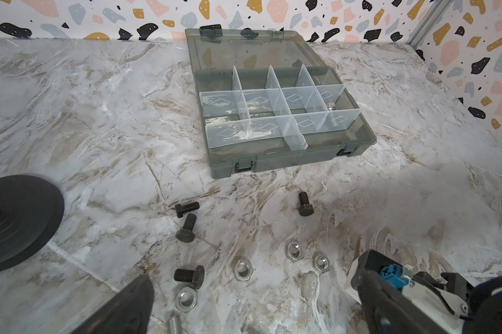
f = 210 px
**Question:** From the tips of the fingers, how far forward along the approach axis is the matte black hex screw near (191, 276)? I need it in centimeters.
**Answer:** Roughly 10.9 cm ahead of the tips.

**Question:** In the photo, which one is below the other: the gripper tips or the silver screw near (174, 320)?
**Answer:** The silver screw near (174, 320) appears below the gripper tips in the photo.

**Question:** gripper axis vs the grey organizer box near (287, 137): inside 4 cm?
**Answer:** nope

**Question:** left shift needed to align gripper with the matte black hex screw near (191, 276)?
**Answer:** yep

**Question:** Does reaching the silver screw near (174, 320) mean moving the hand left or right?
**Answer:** Left, I think.

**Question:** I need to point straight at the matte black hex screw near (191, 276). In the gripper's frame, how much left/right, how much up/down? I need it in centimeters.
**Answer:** Move 8.0 cm left and 14.1 cm down.

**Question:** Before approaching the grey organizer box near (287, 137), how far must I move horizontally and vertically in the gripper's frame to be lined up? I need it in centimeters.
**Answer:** The gripper should go 5.5 cm right and 4.4 cm down.

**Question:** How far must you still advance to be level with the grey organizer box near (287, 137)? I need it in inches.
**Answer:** The grey organizer box near (287, 137): 11.9 in.

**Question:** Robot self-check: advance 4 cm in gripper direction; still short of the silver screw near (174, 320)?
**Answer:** yep

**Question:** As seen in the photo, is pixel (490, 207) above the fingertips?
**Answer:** Yep.

